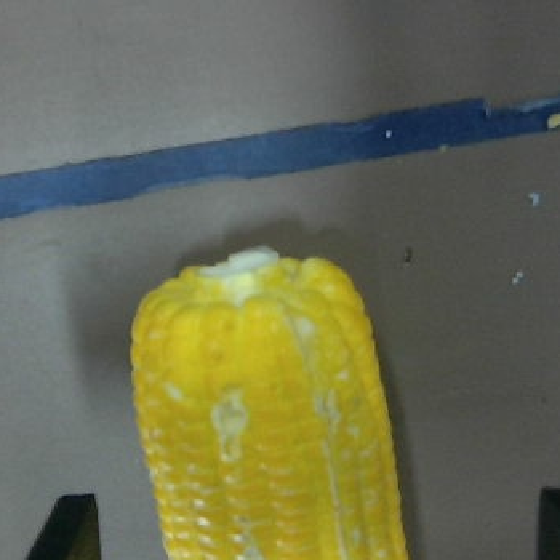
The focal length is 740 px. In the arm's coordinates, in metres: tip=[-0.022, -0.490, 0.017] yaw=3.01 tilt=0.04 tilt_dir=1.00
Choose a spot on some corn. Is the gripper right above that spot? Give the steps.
Corn: pixel (263, 420)
Spot straight below the gripper: (313, 512)
Offset right in the image ≈ -0.010 m
Offset up in the image ≈ 0.030 m
Image right, in the arm's axes = (cos(yaw), sin(yaw)) = (cos(3.01), sin(3.01)) = (-0.991, 0.131)
Image up, in the arm's axes = (-sin(yaw), cos(yaw)) = (-0.131, -0.991)
Move = offset right × image right + offset up × image up = -0.010 × (-0.991, 0.131) + 0.030 × (-0.131, -0.991) = (0.006, -0.031) m
New position = tip + move = (-0.022, -0.490) + (0.006, -0.031) = (-0.016, -0.521) m
Length of the move = √(0.006² + (-0.031)²) = 0.032 m
Lined up (within 0.02 m)? 0.032 ≥ 0.02, so no
